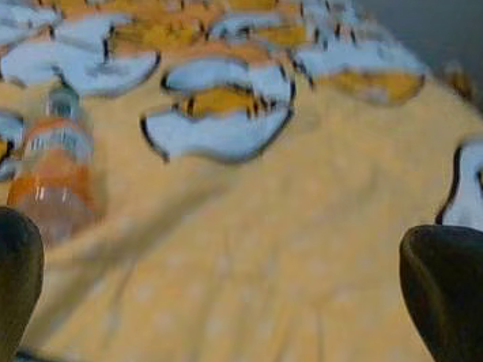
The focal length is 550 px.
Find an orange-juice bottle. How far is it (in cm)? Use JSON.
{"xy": [52, 187], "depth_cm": 34.5}
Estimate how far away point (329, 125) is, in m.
0.509
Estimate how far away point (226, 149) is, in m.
0.454
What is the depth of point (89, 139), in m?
0.421
